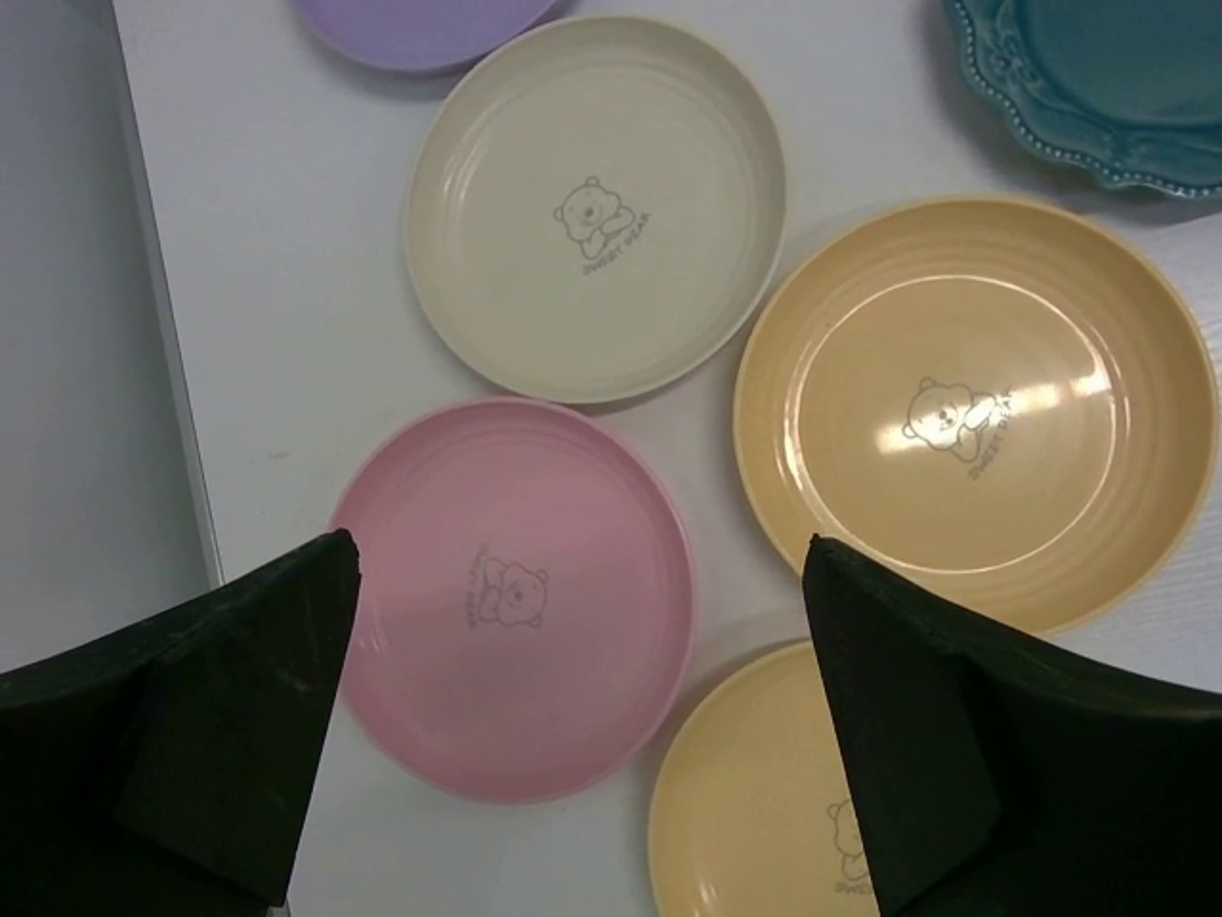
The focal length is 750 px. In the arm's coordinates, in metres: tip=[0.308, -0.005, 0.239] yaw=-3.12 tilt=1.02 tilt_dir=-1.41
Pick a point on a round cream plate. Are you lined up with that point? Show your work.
Round cream plate: pixel (596, 214)
Spot straight below the gripper: (710, 555)
Gap right in the picture ≈ -0.053 m
Gap up in the picture ≈ 0.177 m
Picture right, in the arm's axes = (cos(yaw), sin(yaw)) = (cos(-3.12), sin(-3.12)) = (-1.000, -0.022)
Picture up, in the arm's axes = (-sin(yaw), cos(yaw)) = (0.022, -1.000)
Move = gap right · picture right + gap up · picture up = -0.053 · (-1.000, -0.022) + 0.177 · (0.022, -1.000) = (0.057, -0.176) m
Target = tip + move = (0.308, -0.005) + (0.057, -0.176) = (0.365, -0.181) m
Length of the move = √(0.057² + (-0.176)²) = 0.185 m
Lined up (within 0.02 m)? 0.185 ≥ 0.02, so no
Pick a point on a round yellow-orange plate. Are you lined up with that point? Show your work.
Round yellow-orange plate: pixel (753, 826)
Spot straight below the gripper: (710, 555)
Gap right in the picture ≈ 0.016 m
Gap up in the picture ≈ -0.129 m
Picture right, in the arm's axes = (cos(yaw), sin(yaw)) = (cos(-3.12), sin(-3.12)) = (-1.000, -0.022)
Picture up, in the arm's axes = (-sin(yaw), cos(yaw)) = (0.022, -1.000)
Move = gap right · picture right + gap up · picture up = 0.016 · (-1.000, -0.022) + (-0.129) · (0.022, -1.000) = (-0.019, 0.129) m
Target = tip + move = (0.308, -0.005) + (-0.019, 0.129) = (0.289, 0.124) m
Length of the move = √((-0.019)² + 0.129²) = 0.130 m
Lined up (within 0.02 m)? 0.130 ≥ 0.02, so no
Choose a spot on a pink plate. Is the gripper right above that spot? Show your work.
Pink plate: pixel (520, 654)
Spot straight below the gripper: (710, 555)
Gap right in the picture ≈ -0.099 m
Gap up in the picture ≈ -0.050 m
Picture right, in the arm's axes = (cos(yaw), sin(yaw)) = (cos(-3.12), sin(-3.12)) = (-1.000, -0.022)
Picture up, in the arm's axes = (-sin(yaw), cos(yaw)) = (0.022, -1.000)
Move = gap right · picture right + gap up · picture up = -0.099 · (-1.000, -0.022) + (-0.050) · (0.022, -1.000) = (0.098, 0.052) m
Target = tip + move = (0.308, -0.005) + (0.098, 0.052) = (0.406, 0.047) m
Length of the move = √(0.098² + 0.052²) = 0.111 m
Lined up (within 0.02 m)? 0.111 ≥ 0.02, so no
